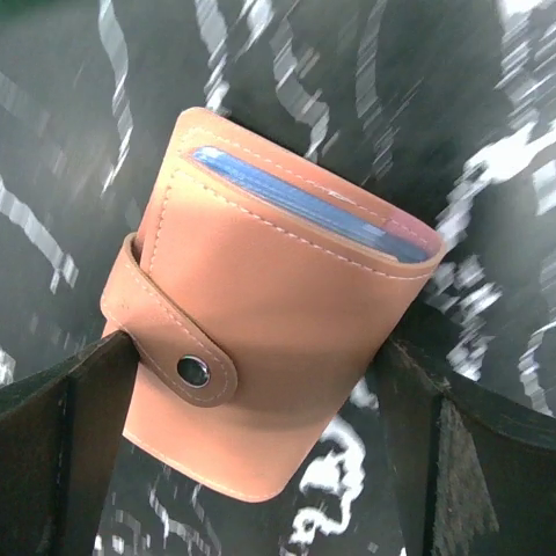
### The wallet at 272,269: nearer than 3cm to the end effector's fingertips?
no

